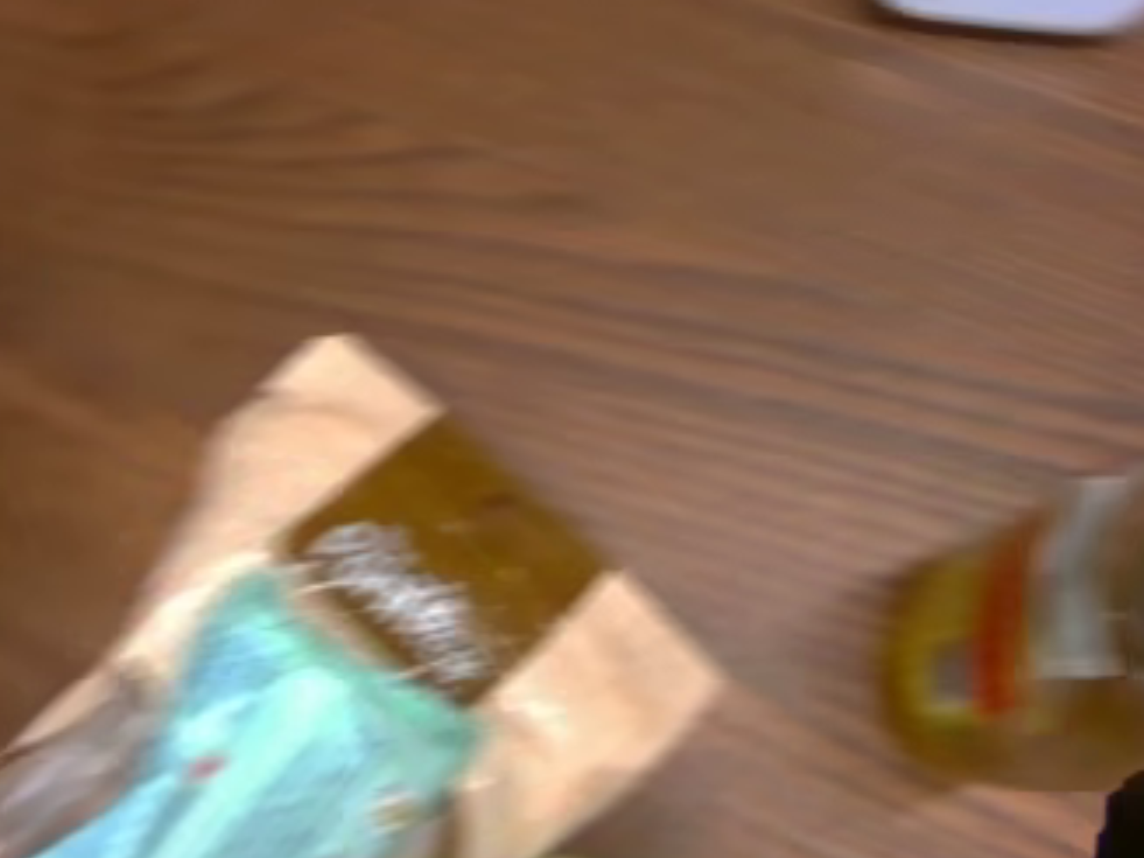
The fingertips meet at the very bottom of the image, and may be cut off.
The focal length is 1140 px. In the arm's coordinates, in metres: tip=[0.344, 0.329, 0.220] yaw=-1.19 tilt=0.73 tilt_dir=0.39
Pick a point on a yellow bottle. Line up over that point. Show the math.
Yellow bottle: at (1107, 639)
Spot straight below the gripper: (566, 779)
Offset right in the image ≈ 0.090 m
Offset up in the image ≈ 0.024 m
Image right, in the arm's axes = (cos(yaw), sin(yaw)) = (cos(-1.19), sin(-1.19)) = (0.372, -0.928)
Image up, in the arm's axes = (-sin(yaw), cos(yaw)) = (0.928, 0.372)
Move = offset right × image right + offset up × image up = 0.090 × (0.372, -0.928) + 0.024 × (0.928, 0.372) = (0.056, -0.075) m
Goal = tip + move = (0.344, 0.329) + (0.056, -0.075) = (0.400, 0.254) m
Distance to move = √(0.056² + (-0.075)²) = 0.094 m
Already lined up (within 0.02 m)? 0.094 ≥ 0.02, so no
